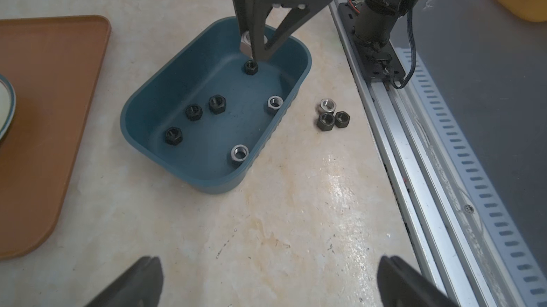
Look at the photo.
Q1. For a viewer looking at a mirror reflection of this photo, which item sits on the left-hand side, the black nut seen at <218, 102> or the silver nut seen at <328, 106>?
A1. the silver nut

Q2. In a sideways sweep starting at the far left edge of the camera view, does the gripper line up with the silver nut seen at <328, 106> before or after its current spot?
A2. after

